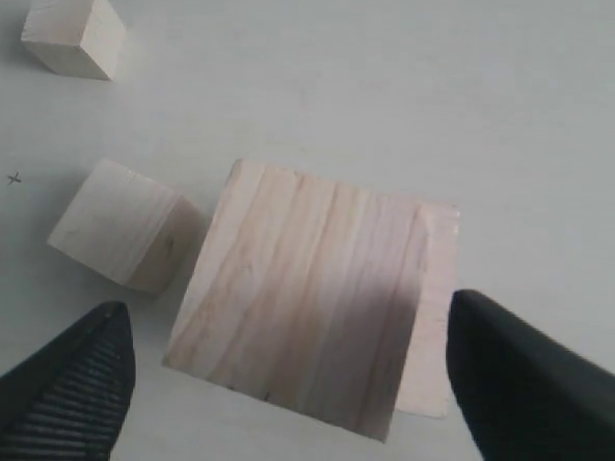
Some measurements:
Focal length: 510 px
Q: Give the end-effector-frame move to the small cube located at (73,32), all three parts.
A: 11.7 cm to the left / 5.6 cm up / 20.5 cm forward
